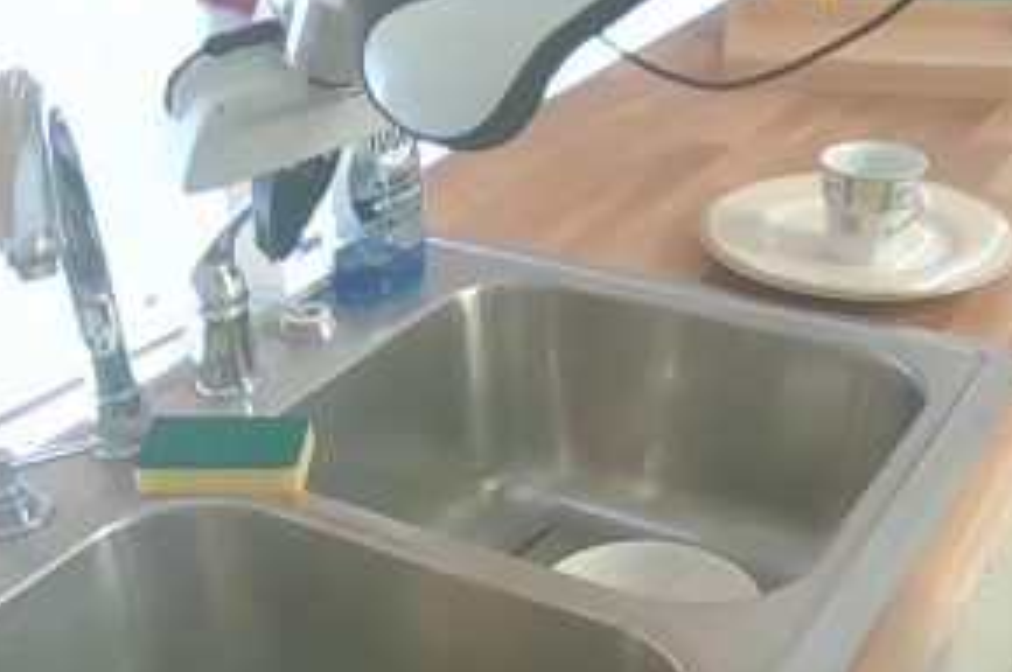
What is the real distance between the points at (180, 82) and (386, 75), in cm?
15.3
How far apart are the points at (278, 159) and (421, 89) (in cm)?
20.4
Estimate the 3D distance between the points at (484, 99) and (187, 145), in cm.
20.3
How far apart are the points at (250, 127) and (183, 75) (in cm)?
5.5
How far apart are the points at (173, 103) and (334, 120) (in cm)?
11.0
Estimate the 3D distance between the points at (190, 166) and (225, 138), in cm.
2.4
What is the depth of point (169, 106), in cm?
72.9
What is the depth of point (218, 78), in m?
0.725
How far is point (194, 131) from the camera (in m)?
0.733
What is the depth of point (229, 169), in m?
0.776
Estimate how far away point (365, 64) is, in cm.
62.6
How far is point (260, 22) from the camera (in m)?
0.740
